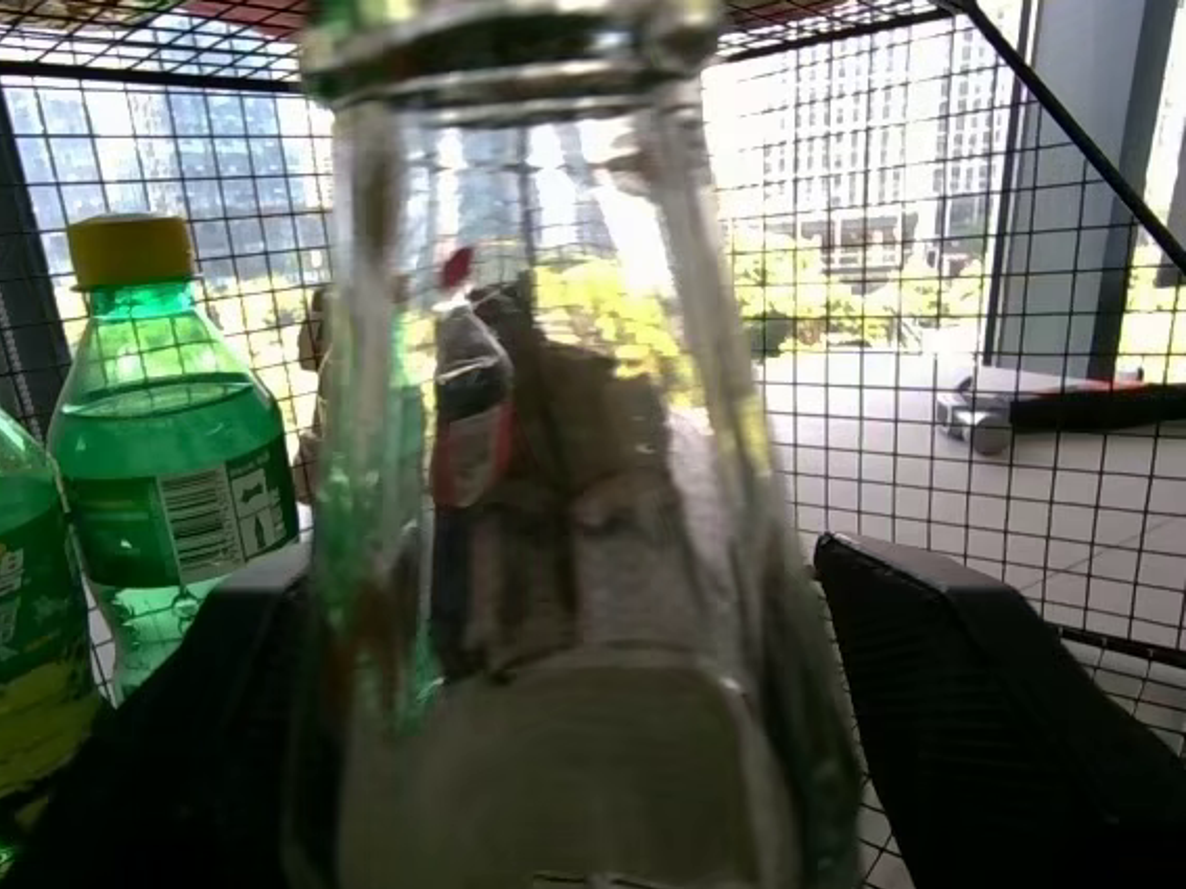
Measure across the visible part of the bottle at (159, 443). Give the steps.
Actual size ≈ 5.5 cm
Edges: (60, 470), (279, 412)
Apparent size = sqrt((279 - 60)^2 + (470 - 412)^2) = 227 px
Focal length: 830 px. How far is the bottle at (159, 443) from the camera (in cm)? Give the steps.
Distance = focal length * actual size / apparent size = 830 * 5.5 / 227 = 20.1 cm
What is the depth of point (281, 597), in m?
0.07
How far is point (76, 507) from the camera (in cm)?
20.2
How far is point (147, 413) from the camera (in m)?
0.20
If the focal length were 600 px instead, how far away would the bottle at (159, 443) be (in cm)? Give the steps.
Distance = focal length * actual size / apparent size = 600 * 5.5 / 227 = 14.5 cm
